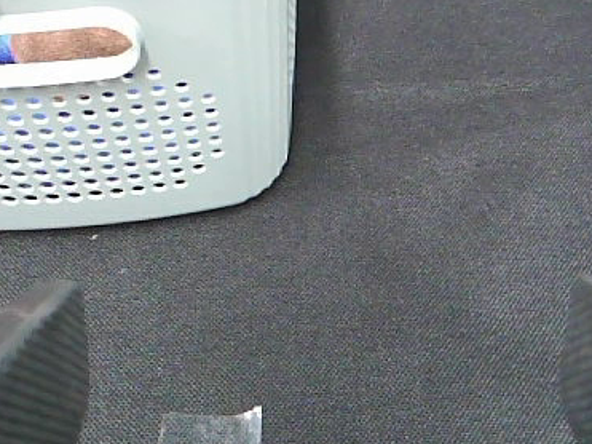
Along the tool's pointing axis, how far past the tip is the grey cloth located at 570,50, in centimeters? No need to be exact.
39 cm
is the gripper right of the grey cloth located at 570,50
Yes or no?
no
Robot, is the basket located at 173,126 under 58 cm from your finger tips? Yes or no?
yes
